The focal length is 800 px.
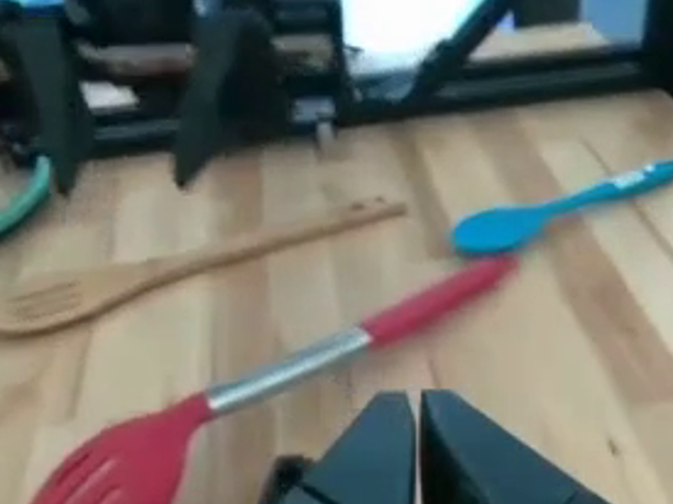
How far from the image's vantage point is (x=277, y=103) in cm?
37.5

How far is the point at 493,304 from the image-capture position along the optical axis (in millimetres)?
486

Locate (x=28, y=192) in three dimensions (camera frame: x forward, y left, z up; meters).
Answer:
(0.618, 0.238, 0.046)

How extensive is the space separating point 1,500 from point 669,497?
0.32 metres

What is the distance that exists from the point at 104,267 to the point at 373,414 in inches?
19.12

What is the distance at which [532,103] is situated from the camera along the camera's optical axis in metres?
0.72

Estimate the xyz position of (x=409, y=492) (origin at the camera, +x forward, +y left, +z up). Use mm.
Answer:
(73, -7, -23)

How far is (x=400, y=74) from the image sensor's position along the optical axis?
0.74m

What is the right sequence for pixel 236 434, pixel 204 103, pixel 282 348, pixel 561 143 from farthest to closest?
pixel 561 143 > pixel 282 348 > pixel 236 434 > pixel 204 103

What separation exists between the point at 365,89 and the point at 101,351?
367 mm

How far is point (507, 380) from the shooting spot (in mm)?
429

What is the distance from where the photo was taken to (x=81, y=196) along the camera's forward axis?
0.65 m

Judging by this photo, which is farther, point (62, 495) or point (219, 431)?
point (219, 431)

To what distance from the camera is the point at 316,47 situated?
367mm

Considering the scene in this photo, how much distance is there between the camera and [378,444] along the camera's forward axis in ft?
0.28

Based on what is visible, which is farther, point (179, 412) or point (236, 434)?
point (236, 434)

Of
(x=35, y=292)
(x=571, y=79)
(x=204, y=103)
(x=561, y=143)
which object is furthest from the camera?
(x=571, y=79)

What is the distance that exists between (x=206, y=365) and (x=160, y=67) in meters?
0.18

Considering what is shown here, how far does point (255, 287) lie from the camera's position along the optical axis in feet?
1.72

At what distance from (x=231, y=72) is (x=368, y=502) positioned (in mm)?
292

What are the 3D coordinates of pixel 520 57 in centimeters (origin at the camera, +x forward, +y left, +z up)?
(75.4, -17.3, 18.3)

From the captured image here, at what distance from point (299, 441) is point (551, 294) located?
0.612 ft

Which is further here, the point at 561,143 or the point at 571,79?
the point at 571,79
